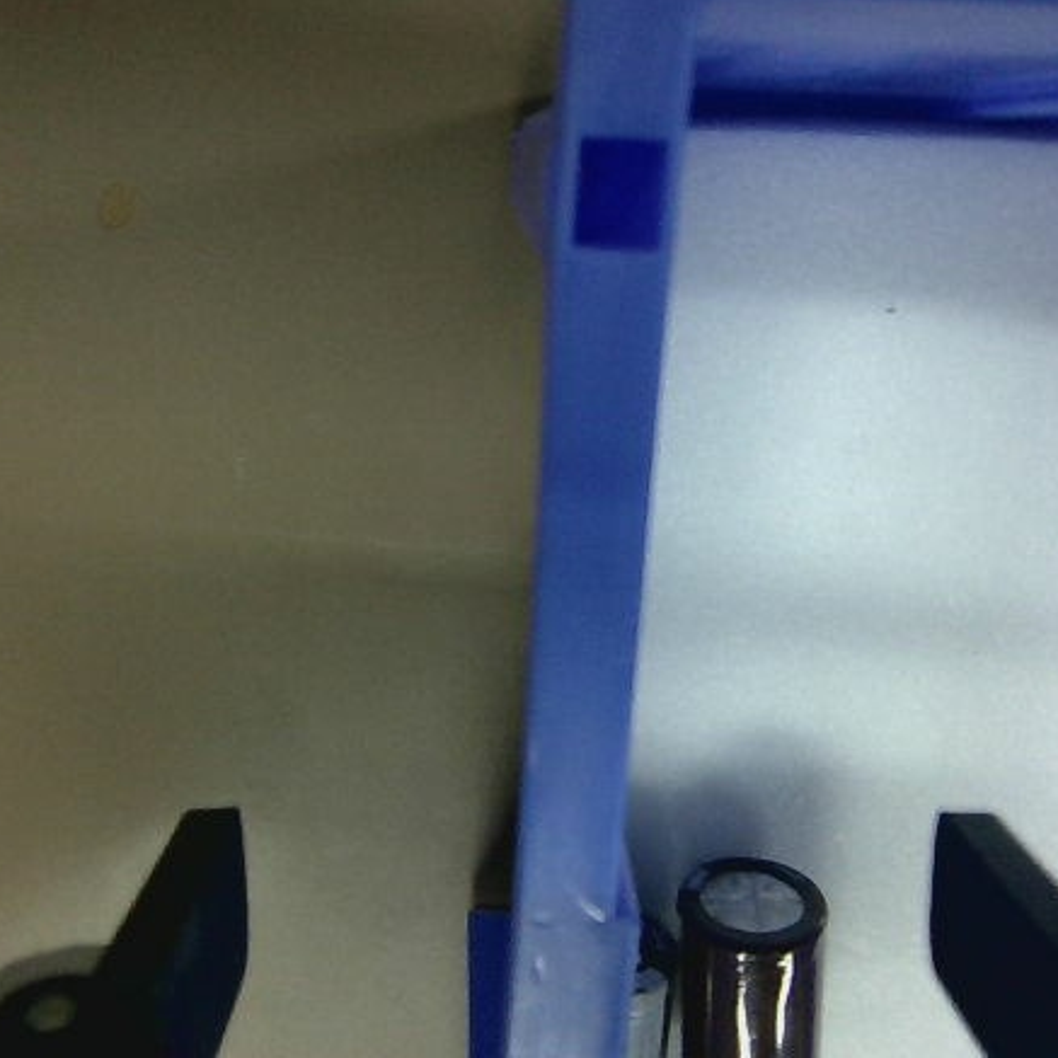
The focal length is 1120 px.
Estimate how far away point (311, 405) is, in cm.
24.4
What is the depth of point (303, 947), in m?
0.279
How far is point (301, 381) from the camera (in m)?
0.243
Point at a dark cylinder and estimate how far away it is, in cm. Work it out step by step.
Location: (749, 950)
Edges: (679, 957), (817, 957)
Apparent span = 817 - 679 = 138 px
Physical span ≈ 2.7 cm
Distance from the camera = focal length * physical span / apparent span = 1120 * 2.7 / 138 = 21.9 cm
